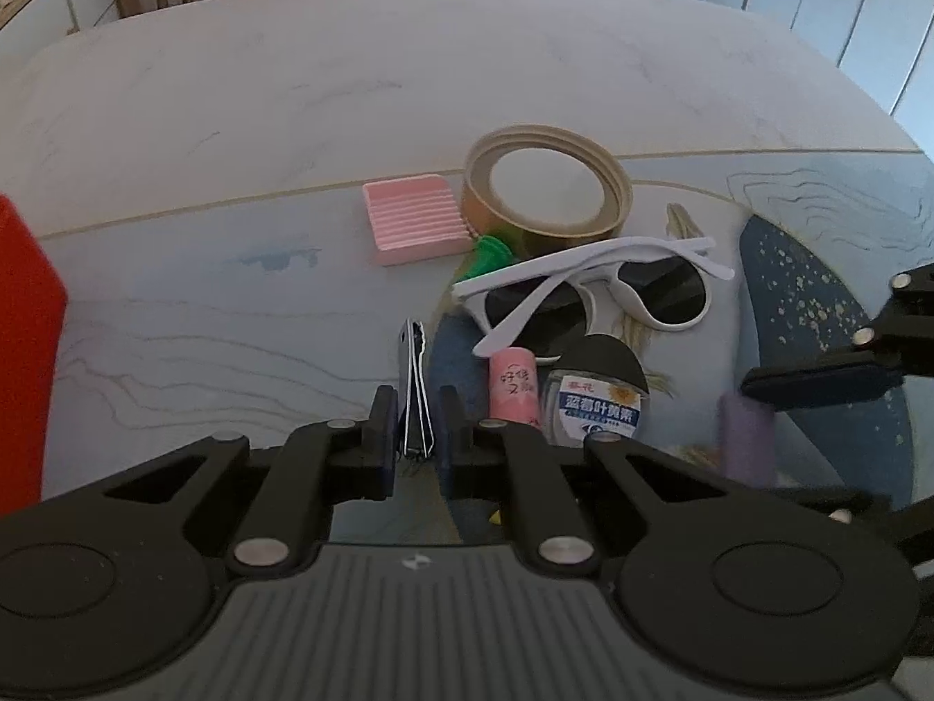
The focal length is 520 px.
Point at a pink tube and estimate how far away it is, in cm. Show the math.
Pixel: (514, 388)
Edge pixels: (488, 388), (537, 388)
Size in the image = 537 - 488 = 49 px
True size ~ 1.6 cm
Depth = focal length * true size / size in the image = 520 * 1.6 / 49 = 17.0 cm
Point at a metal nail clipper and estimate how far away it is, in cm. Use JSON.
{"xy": [416, 388], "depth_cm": 17.1}
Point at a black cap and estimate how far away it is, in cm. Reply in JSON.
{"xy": [602, 357], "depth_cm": 17.3}
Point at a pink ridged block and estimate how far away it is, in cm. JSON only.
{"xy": [416, 222], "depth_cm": 22.5}
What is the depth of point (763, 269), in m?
0.219
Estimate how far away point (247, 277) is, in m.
0.213
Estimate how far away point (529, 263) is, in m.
0.190
